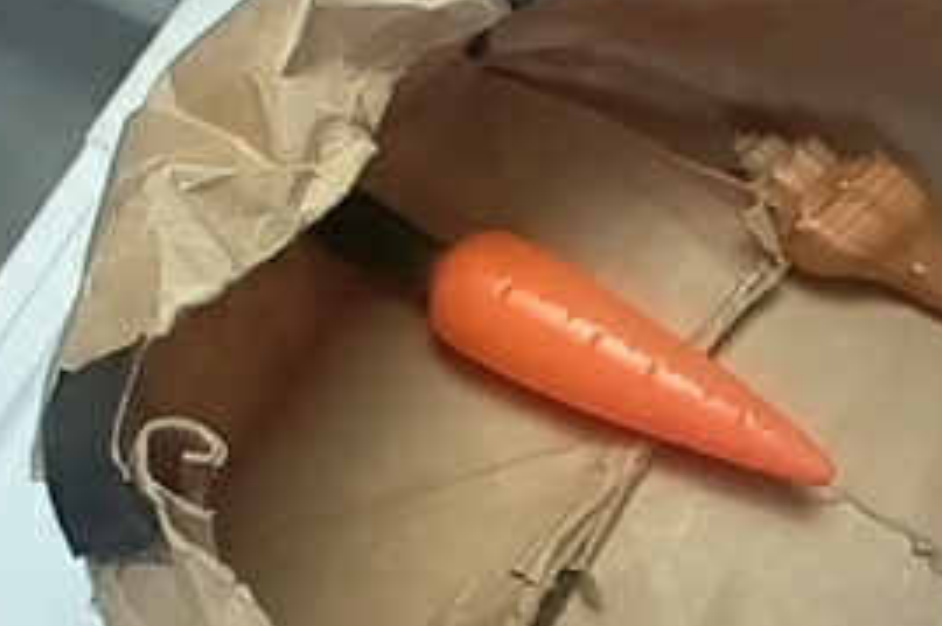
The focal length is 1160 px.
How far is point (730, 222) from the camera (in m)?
0.269
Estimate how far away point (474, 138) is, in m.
0.291
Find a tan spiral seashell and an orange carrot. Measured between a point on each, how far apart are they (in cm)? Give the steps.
Tan spiral seashell: at (856, 215), depth ≈ 24.9 cm
Orange carrot: at (516, 309), depth ≈ 24.8 cm
Offset across the image ≈ 7.7 cm
Depth offset = 24.9 − 24.8 = 0.1 cm
Distance = √(offset across the image² + depth offset²) = √(7.7² + 0.1²) = 7.7 cm
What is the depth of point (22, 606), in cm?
27.0
